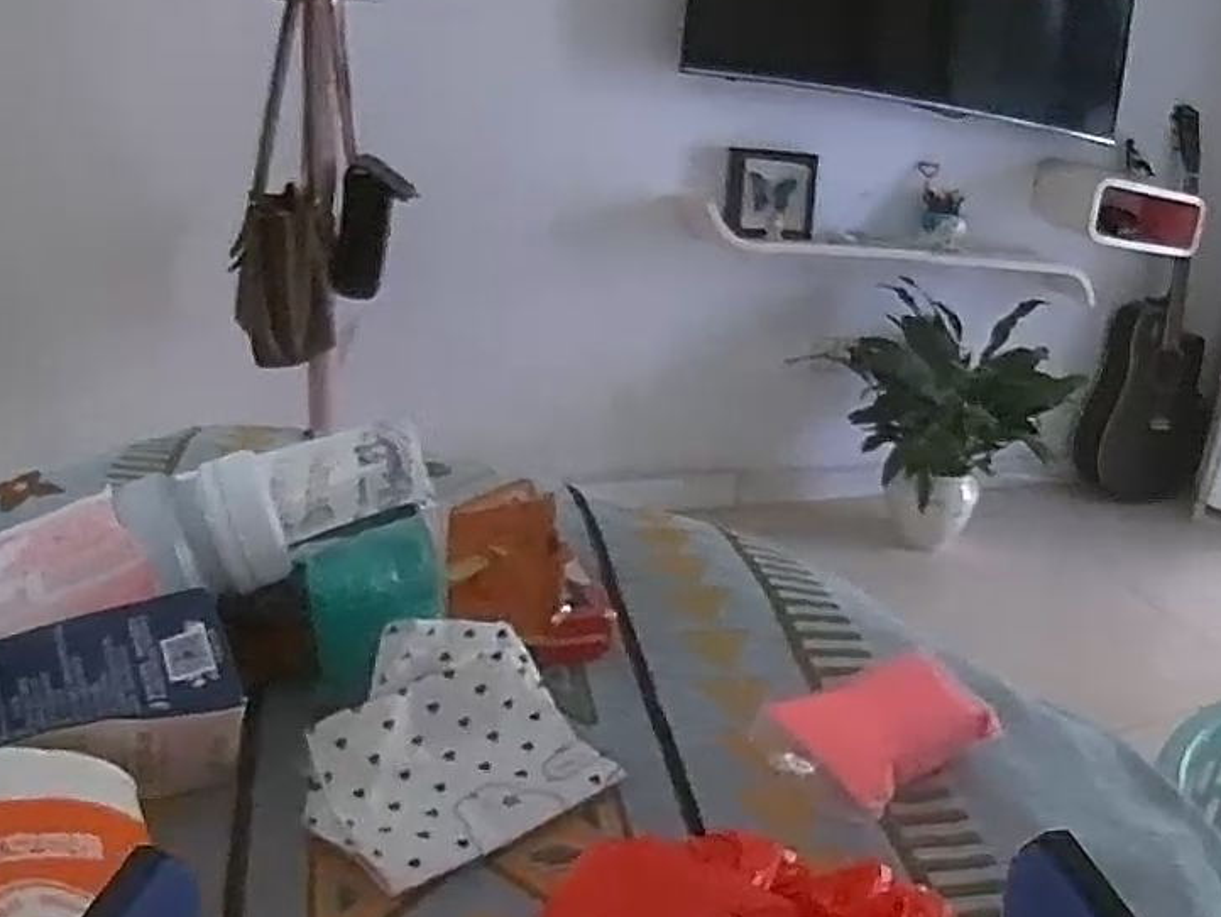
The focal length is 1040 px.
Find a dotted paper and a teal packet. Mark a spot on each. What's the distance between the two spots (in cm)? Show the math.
Dotted paper: at (448, 753), depth ≈ 29.8 cm
Teal packet: at (364, 601), depth ≈ 30.5 cm
Offset in the image plane ≈ 5.1 cm
Depth offset = 30.5 - 29.8 = 0.7 cm
Straight-line distance = √(offset in the image plane² + depth offset²) = √(5.1² + 0.7²) = 5.1 cm
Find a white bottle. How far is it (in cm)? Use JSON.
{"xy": [235, 523], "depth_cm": 28.9}
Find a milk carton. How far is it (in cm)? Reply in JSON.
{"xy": [0, 686], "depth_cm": 24.0}
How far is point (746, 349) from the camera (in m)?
2.04
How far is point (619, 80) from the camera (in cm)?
170.2
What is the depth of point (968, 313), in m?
2.13
